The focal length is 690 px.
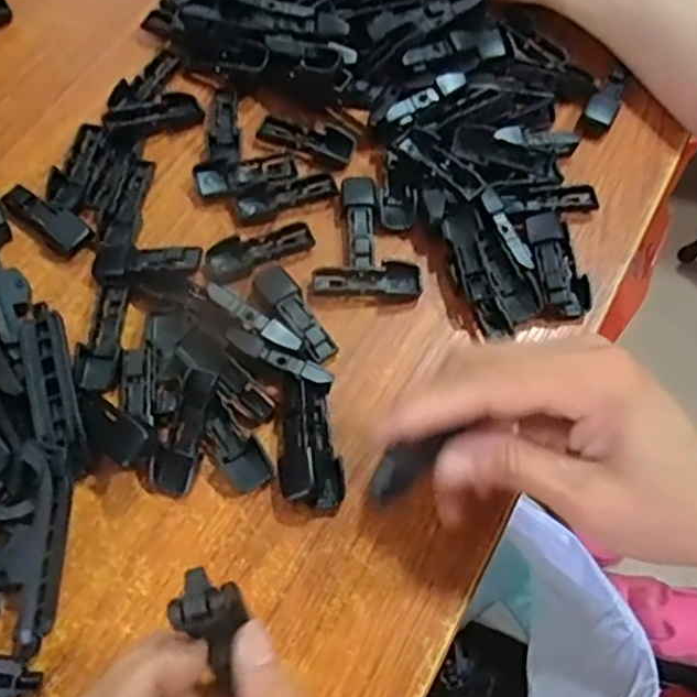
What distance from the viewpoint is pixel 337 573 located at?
273mm

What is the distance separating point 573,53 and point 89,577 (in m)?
0.362

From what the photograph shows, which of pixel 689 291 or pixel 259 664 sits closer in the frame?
pixel 259 664

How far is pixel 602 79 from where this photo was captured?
1.250ft

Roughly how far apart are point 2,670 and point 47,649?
16 millimetres

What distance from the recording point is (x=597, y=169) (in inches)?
14.28

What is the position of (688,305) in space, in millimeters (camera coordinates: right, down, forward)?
(510, -64, 1026)

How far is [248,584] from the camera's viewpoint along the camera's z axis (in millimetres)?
270

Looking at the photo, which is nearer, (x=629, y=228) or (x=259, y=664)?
(x=259, y=664)

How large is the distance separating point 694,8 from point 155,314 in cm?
30.8

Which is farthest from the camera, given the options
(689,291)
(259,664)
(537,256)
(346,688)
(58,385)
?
(689,291)

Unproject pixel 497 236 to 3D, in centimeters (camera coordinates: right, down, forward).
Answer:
(7.1, -5.4, 32.9)

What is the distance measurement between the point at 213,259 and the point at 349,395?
0.308ft

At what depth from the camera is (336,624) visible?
0.868 feet

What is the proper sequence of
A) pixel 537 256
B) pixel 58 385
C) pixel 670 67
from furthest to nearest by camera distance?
pixel 670 67 > pixel 537 256 > pixel 58 385

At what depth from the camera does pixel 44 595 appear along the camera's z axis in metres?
0.257

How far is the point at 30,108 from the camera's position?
372 millimetres

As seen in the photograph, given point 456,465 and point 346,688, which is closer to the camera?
point 456,465

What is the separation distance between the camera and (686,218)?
3.285 ft

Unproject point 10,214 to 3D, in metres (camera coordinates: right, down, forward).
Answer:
(-0.163, -0.065, 0.338)

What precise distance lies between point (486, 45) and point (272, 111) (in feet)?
0.406

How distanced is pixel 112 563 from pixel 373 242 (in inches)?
7.23

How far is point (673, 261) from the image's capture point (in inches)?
41.18
